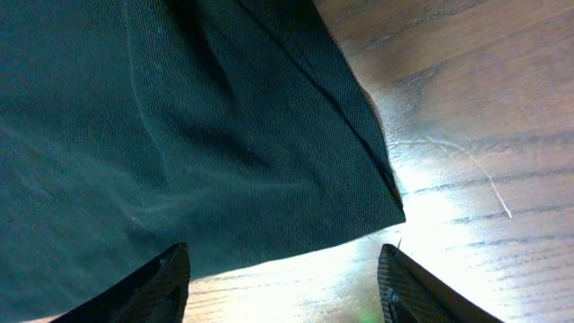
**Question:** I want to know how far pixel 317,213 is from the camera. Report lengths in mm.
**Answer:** 154

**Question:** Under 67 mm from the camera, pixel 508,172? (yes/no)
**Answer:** No.

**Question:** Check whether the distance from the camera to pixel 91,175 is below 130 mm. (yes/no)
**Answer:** No.

